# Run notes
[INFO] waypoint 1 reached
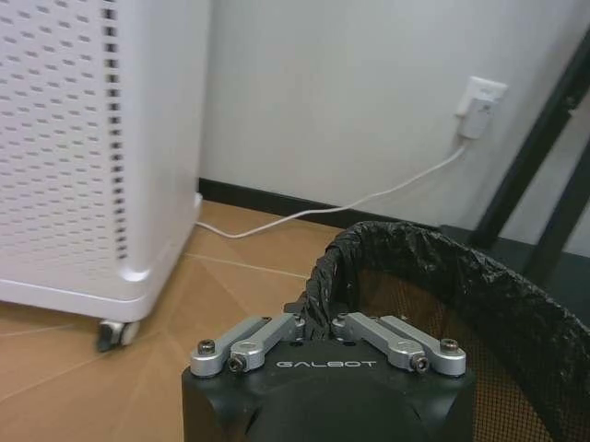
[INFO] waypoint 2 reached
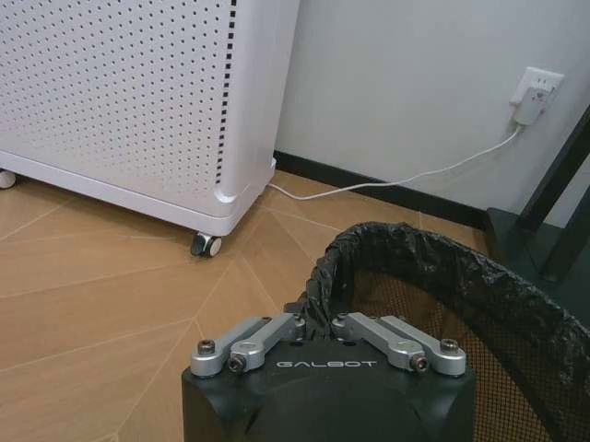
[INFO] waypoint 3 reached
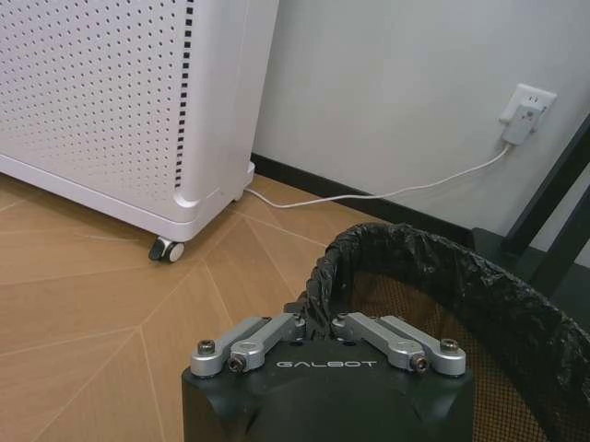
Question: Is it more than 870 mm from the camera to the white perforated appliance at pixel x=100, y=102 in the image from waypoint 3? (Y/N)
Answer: N

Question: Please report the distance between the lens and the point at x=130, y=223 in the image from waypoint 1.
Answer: roughly 446 mm

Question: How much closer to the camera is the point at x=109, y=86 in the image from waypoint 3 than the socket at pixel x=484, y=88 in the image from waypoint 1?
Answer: 220 mm

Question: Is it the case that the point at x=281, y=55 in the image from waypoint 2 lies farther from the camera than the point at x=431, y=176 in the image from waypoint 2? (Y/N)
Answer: N

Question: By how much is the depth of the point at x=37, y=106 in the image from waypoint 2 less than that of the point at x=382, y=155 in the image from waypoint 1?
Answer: 222 mm

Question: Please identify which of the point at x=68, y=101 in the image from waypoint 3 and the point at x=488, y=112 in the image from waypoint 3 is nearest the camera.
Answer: the point at x=68, y=101 in the image from waypoint 3

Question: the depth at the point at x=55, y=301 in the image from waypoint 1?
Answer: roughly 501 mm

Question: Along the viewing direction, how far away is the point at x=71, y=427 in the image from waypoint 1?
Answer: roughly 446 mm

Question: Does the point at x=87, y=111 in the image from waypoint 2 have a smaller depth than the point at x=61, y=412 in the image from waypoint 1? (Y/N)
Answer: N

